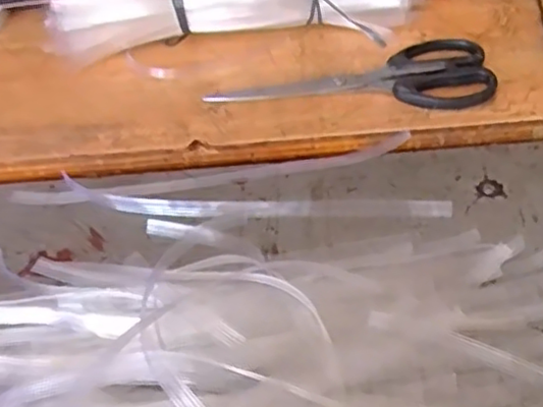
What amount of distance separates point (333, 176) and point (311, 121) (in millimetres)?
44

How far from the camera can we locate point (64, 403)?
0.313m

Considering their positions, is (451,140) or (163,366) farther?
(451,140)

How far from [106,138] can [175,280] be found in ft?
0.461

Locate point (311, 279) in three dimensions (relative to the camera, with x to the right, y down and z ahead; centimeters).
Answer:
(2.2, 4.0, 35.3)

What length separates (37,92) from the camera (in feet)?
1.665

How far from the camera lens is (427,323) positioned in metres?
0.324

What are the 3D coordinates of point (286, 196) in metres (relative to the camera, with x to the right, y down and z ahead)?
(0.010, -0.004, 0.414)

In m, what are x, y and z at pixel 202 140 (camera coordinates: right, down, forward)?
(-0.044, -0.041, 0.447)

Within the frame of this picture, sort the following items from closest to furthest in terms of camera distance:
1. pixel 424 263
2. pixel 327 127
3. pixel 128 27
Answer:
pixel 424 263
pixel 327 127
pixel 128 27

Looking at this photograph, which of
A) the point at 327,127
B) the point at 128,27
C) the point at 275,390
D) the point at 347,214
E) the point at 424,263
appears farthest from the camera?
the point at 128,27

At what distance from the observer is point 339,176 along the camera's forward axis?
1.381ft

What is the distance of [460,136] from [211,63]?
7.80 inches

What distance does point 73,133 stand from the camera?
46.0cm

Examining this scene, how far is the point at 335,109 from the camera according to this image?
44.4 centimetres

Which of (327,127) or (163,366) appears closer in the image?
(163,366)

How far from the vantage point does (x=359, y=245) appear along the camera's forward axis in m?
0.377

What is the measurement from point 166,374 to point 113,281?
7.9cm

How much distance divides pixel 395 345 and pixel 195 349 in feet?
0.312

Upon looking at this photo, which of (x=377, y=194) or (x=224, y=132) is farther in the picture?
(x=224, y=132)

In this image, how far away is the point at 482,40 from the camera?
48.2 cm

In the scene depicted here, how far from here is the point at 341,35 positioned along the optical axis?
51.5cm

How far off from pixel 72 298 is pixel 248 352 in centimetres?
10.3
